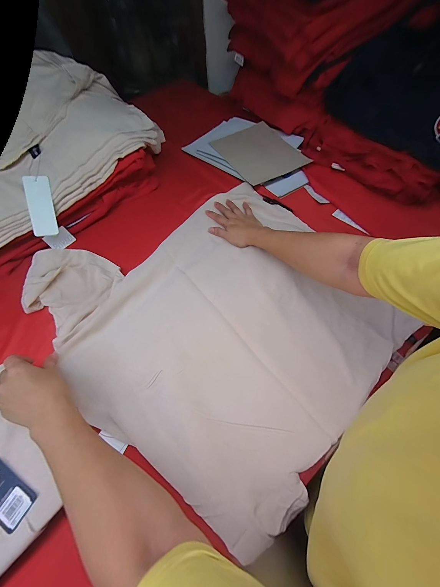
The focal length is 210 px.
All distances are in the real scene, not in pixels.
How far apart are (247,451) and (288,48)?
86.9cm

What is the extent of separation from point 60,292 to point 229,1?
93.2 centimetres

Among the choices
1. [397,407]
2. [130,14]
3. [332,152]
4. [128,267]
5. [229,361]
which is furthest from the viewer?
[130,14]

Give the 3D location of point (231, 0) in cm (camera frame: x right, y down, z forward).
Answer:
(3.3, -83.2, 61.1)

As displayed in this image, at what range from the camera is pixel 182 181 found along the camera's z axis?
602mm

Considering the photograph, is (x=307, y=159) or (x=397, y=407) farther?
(x=307, y=159)

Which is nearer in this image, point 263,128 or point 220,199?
point 220,199

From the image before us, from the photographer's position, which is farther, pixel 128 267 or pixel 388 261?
pixel 128 267

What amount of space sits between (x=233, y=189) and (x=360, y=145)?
348mm

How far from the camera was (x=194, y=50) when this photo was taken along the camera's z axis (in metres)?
0.891

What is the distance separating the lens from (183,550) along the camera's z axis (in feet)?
0.595

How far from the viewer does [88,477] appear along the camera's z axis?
0.225 m

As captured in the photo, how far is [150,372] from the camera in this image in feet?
1.259

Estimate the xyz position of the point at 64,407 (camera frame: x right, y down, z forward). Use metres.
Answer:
(-0.205, 0.150, 0.283)

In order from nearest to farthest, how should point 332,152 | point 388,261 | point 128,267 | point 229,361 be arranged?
1. point 388,261
2. point 229,361
3. point 128,267
4. point 332,152

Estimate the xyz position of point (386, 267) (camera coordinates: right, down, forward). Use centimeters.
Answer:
(19.7, -3.1, 25.4)

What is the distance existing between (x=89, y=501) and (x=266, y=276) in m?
0.417

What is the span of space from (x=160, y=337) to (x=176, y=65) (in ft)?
4.176

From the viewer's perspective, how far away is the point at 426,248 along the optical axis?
0.746 ft

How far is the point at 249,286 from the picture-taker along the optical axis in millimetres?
455

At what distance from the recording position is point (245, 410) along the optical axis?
1.188 ft

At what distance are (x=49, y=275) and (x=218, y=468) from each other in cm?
47.6

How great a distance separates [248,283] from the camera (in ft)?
1.499
